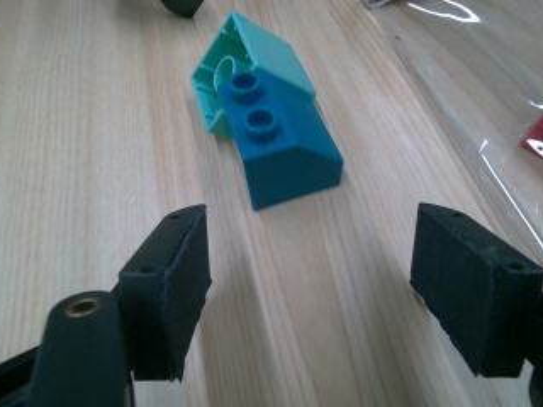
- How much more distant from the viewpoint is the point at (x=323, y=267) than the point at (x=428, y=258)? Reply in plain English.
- Around 0.029 m, I think.
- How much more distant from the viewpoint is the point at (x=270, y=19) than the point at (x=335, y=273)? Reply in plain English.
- Around 0.067 m, I think.
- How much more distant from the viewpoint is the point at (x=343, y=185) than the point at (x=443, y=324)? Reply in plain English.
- Around 0.047 m, I think.
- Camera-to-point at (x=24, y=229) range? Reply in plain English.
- About 0.127 m.
